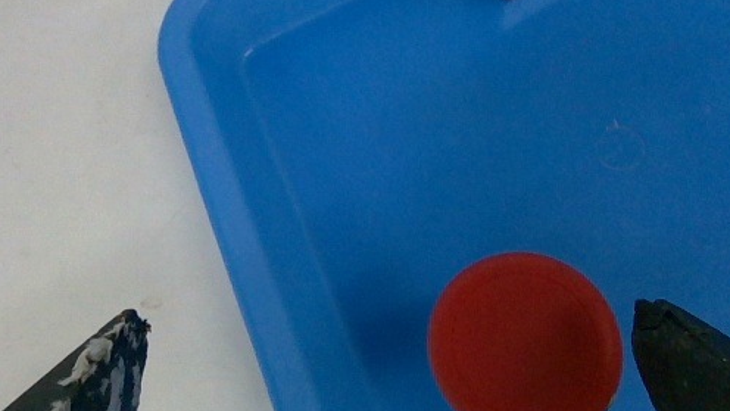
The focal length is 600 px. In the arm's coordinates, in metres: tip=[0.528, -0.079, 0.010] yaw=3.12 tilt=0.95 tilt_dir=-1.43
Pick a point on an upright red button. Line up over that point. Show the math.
Upright red button: at (526, 348)
Spot straight below the gripper: (415, 343)
Error right in the image: about 0.022 m
Error up in the image: about -0.003 m
Image right, in the arm's axes = (cos(yaw), sin(yaw)) = (cos(3.12), sin(3.12)) = (-1.000, 0.022)
Image up, in the arm's axes = (-sin(yaw), cos(yaw)) = (-0.022, -1.000)
Move = error right * image right + error up * image up = 0.022 * (-1.000, 0.022) + (-0.003) * (-0.022, -1.000) = (-0.022, 0.003) m
Goal = tip + move = (0.528, -0.079) + (-0.022, 0.003) = (0.506, -0.076) m
Length of the move = sqrt((-0.022)^2 + 0.003^2) = 0.022 m
Lined up before the move (within 0.02 m)? 0.022 >= 0.02, so no
